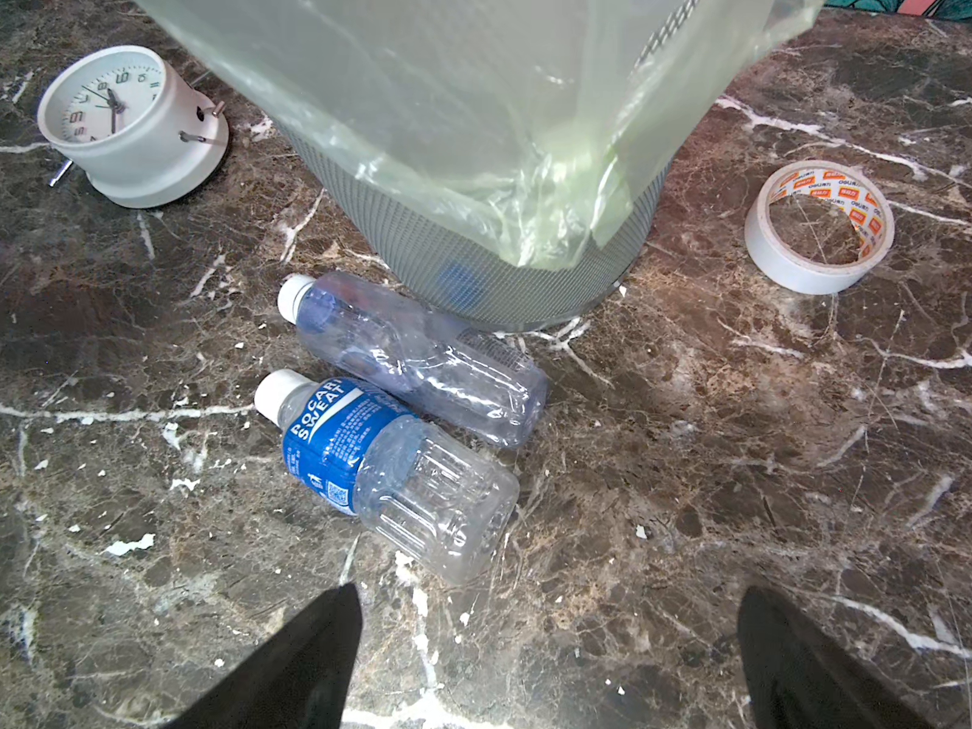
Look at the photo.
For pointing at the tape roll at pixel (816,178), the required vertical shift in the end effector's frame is up.
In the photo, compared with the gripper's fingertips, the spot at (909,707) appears lower.
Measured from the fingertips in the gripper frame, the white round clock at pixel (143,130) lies 29.7 centimeters left, 10.5 centimeters up and 29.2 centimeters forward.
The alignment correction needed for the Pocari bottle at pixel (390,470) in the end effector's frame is 7.7 centimeters left and 4.5 centimeters down.
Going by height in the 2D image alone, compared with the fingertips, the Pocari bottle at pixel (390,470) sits higher.
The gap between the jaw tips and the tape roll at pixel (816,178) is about 35.0 centimeters.
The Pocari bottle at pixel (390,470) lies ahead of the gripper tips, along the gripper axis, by 10.5 centimeters.
